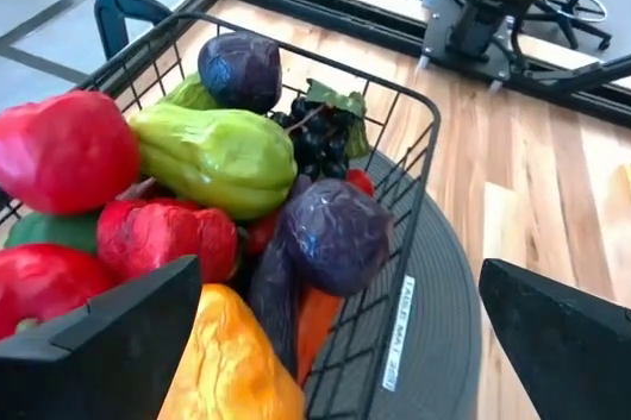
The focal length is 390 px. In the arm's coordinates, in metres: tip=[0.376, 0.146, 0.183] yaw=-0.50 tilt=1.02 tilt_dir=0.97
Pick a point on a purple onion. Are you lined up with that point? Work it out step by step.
Purple onion: at (336, 234)
Spot straight below the gripper: (286, 411)
Offset right in the image ≈ 0.010 m
Offset up in the image ≈ 0.058 m
Image right, in the arm's axes = (cos(yaw), sin(yaw)) = (cos(-0.50), sin(-0.50)) = (0.878, -0.479)
Image up, in the arm's axes = (-sin(yaw), cos(yaw)) = (0.479, 0.878)
Move = offset right * image right + offset up * image up = 0.010 * (0.878, -0.479) + 0.058 * (0.479, 0.878) = (0.037, 0.046) m
Target = tip + move = (0.376, 0.146) + (0.037, 0.046) = (0.413, 0.192) m
Distance to move = sqrt(0.037^2 + 0.046^2) = 0.059 m
Lined up (within 0.02 m)? 0.059 >= 0.02, so no
